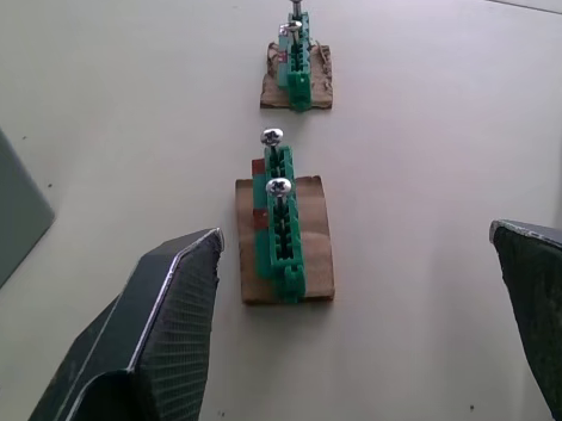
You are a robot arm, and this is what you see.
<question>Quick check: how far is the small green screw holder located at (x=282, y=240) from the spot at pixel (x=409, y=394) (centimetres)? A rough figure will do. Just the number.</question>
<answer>5</answer>
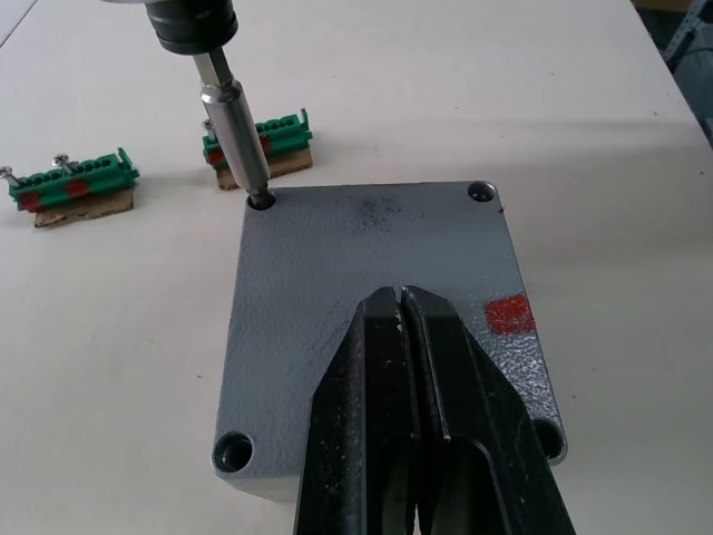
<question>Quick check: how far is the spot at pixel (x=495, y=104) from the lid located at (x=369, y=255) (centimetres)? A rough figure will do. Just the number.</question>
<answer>15</answer>
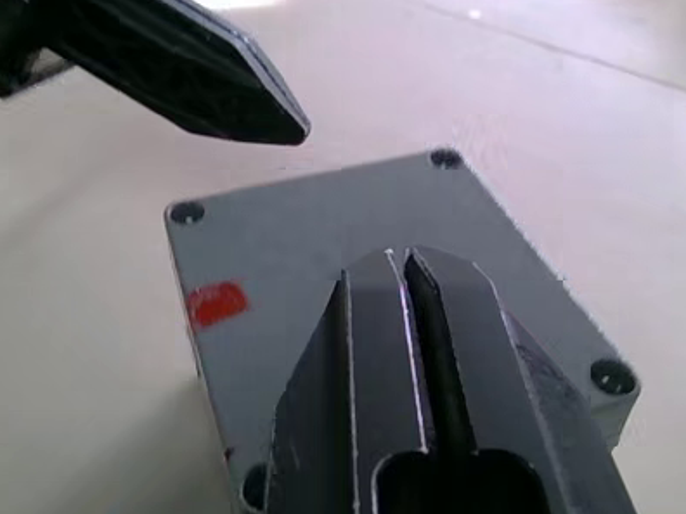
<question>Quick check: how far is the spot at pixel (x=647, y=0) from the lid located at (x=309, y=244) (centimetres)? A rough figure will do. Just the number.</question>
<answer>32</answer>
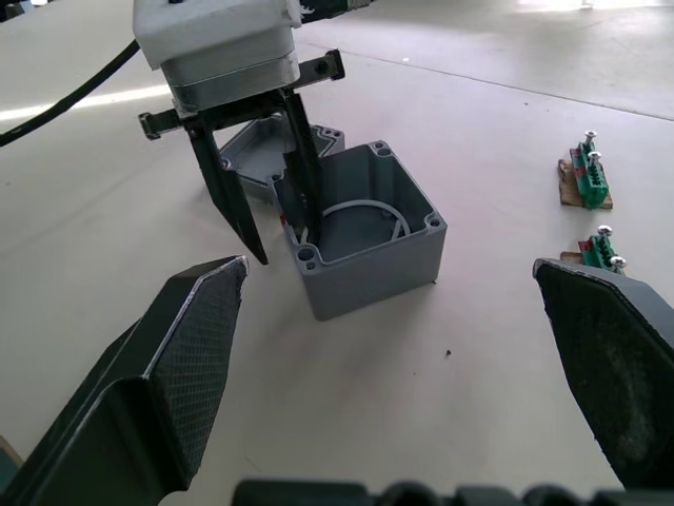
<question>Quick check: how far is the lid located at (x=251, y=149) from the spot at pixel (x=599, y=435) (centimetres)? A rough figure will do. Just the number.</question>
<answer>28</answer>
